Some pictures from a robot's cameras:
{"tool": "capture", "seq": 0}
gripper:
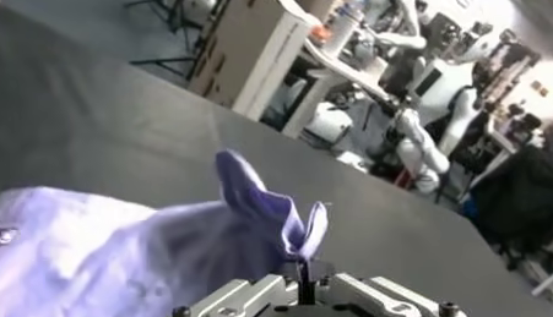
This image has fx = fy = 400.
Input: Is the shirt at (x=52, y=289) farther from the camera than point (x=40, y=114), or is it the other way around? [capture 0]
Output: point (x=40, y=114)
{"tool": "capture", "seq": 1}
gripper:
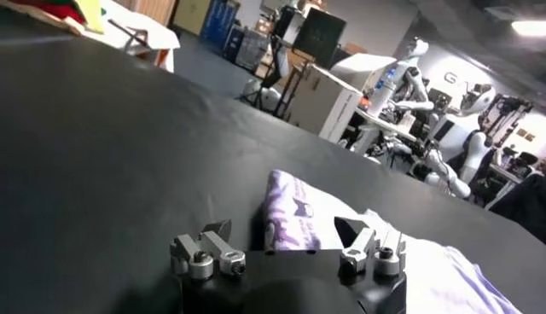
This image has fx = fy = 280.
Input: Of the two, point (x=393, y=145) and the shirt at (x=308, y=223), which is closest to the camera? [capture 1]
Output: shirt at (x=308, y=223)
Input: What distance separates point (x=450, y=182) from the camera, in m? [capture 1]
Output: 1.820
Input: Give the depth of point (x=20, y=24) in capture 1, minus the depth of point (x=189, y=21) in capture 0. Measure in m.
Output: -3.099
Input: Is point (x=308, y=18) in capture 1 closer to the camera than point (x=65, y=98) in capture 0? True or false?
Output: False
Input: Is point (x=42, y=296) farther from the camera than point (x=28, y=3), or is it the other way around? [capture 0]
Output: point (x=28, y=3)
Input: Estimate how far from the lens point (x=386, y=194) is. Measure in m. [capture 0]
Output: 0.762
